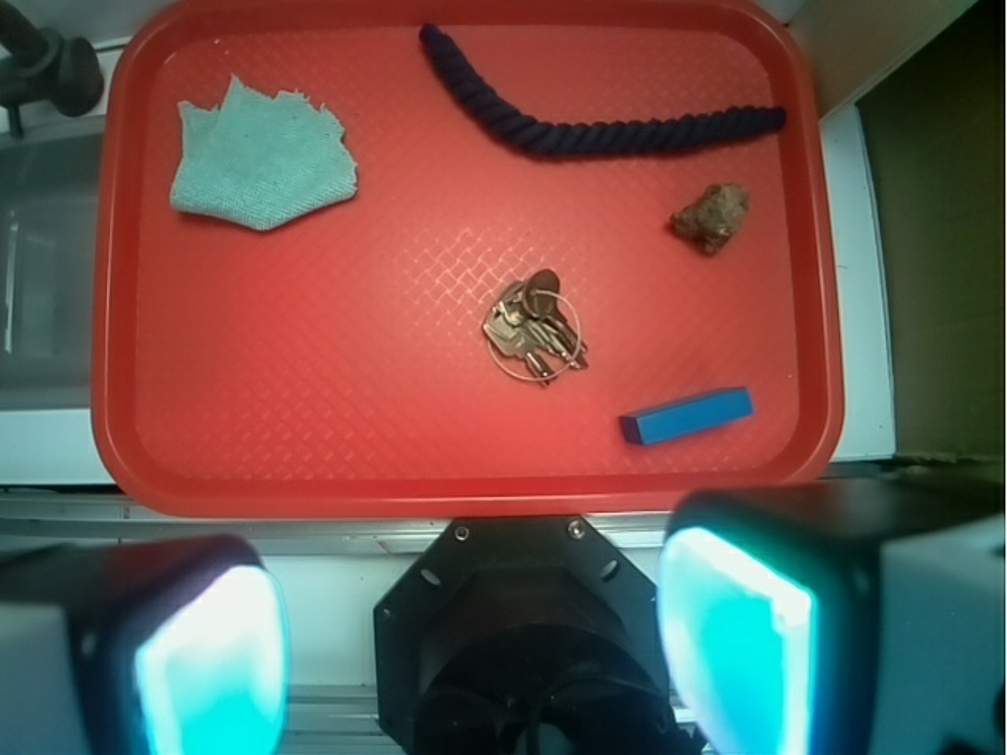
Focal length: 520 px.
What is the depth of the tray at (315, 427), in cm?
29.4
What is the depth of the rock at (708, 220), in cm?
26.3
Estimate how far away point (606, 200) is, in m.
0.296
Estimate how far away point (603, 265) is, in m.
0.293
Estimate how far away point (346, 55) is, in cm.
29.8
